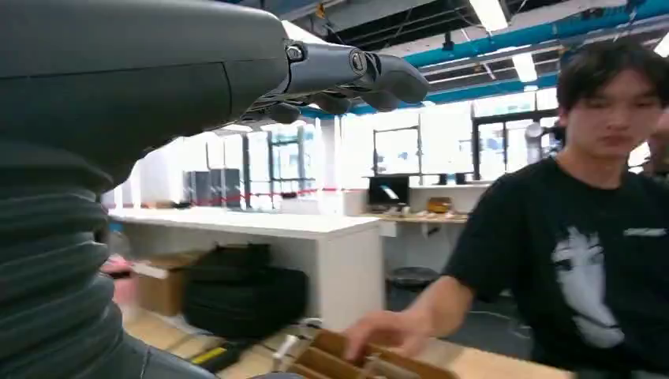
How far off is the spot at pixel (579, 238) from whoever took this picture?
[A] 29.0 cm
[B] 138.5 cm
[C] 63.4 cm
C
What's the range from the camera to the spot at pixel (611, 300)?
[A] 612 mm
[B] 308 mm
A
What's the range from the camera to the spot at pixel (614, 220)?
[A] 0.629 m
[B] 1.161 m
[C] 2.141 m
A
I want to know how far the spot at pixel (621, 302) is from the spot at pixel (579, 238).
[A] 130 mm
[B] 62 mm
A
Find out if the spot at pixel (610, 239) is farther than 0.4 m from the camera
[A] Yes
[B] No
A
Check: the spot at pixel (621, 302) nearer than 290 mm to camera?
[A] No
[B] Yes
A
